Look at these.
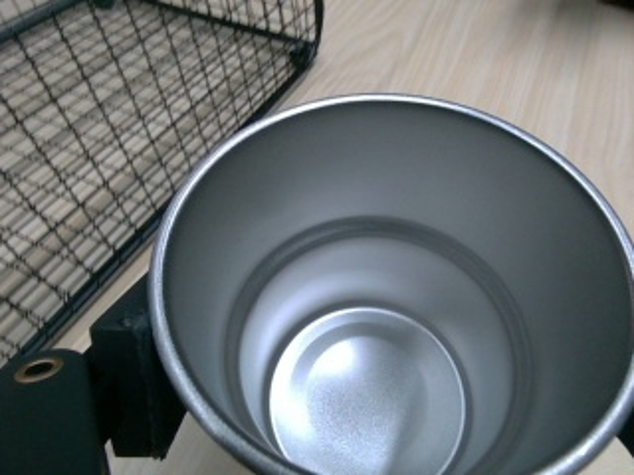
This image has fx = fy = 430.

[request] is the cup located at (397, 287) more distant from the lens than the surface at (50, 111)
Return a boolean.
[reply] False
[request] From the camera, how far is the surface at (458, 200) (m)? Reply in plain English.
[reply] Depth: 0.09m.
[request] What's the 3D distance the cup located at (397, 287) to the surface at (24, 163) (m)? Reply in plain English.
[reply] About 0.23m.
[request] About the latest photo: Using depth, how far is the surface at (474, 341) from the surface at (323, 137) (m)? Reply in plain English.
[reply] About 0.06m, straight-line.
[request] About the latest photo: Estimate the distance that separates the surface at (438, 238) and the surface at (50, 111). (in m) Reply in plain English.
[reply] I get 0.27m.
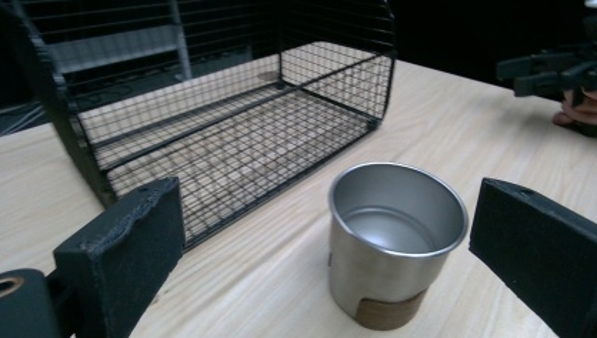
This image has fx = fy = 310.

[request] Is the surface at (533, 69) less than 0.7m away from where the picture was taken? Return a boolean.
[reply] True
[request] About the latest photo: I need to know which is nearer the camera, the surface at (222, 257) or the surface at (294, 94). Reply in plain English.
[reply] The nearer one is the surface at (222, 257).
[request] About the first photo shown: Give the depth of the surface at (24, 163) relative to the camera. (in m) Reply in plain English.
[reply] The surface at (24, 163) sits about 0.24m away.
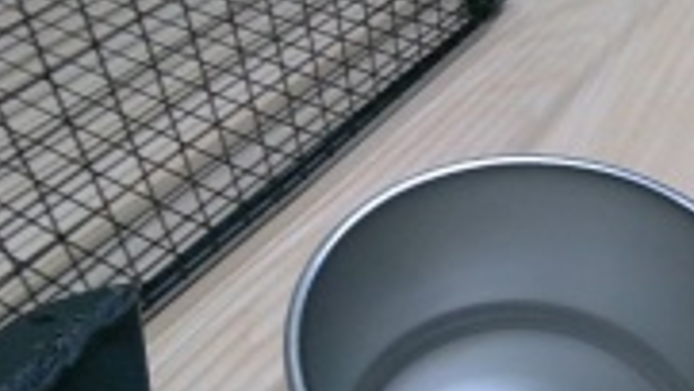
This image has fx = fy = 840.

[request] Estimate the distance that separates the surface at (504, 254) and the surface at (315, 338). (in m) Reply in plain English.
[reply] Around 0.05m.
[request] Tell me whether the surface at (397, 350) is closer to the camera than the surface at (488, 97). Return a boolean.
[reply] True
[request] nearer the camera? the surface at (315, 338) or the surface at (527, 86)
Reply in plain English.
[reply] The surface at (315, 338), by the look of it.
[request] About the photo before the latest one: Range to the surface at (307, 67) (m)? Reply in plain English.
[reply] I'd estimate 0.61m.
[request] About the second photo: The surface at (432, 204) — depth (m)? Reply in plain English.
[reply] It's about 0.21m away.
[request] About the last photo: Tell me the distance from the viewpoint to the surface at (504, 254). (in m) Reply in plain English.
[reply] That's 0.17m.
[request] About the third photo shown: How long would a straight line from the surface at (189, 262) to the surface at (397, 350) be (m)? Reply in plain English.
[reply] Close to 0.10m.
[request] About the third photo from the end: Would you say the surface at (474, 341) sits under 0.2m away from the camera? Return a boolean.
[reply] True
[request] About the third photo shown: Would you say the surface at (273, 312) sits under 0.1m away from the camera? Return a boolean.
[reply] False
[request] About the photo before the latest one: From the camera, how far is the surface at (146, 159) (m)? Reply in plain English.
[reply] Somewhere near 0.35m.
